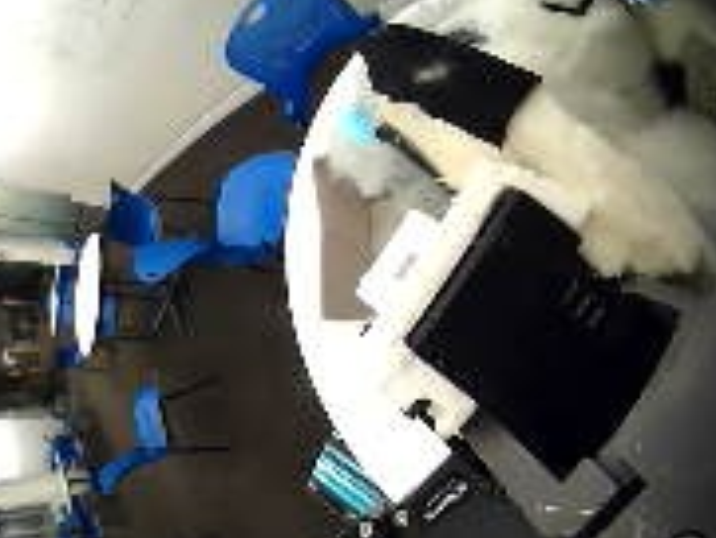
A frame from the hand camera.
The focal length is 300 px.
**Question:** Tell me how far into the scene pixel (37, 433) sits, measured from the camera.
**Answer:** 11.0 ft

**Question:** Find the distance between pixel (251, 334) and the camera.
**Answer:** 5.9 ft

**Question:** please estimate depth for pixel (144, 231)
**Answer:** 5.0 ft

